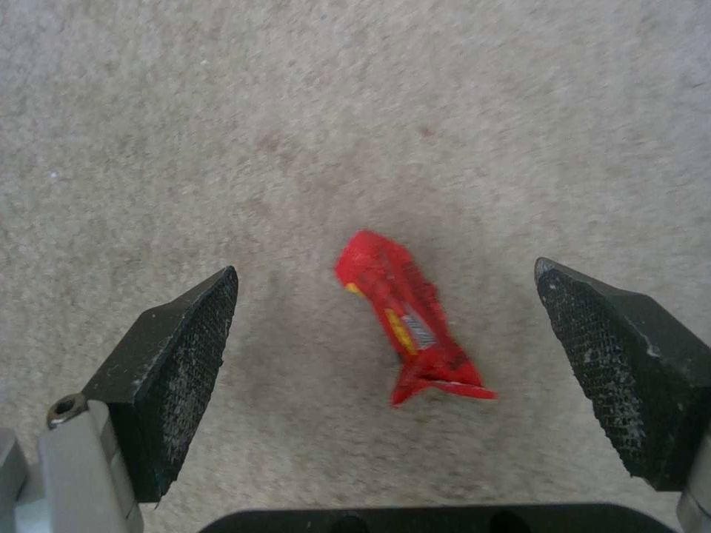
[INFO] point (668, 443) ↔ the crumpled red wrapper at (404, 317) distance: 100 mm
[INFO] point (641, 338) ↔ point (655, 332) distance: 4 mm
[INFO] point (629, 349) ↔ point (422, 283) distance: 89 mm
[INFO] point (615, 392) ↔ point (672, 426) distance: 15 mm
